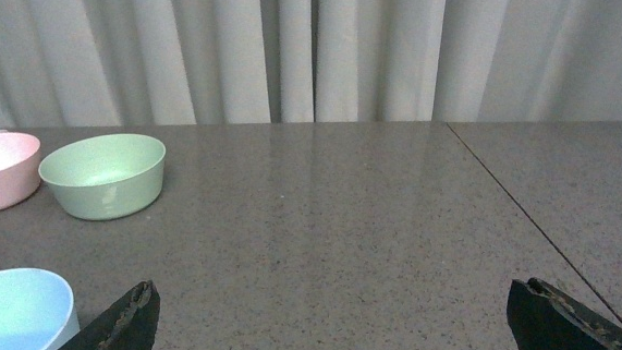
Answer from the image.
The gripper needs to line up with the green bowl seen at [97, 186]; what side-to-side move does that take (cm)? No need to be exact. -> 17 cm to the left.
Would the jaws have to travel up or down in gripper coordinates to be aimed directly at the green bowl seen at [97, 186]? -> Down.
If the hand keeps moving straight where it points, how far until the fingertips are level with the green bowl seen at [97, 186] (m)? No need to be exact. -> About 0.25 m.
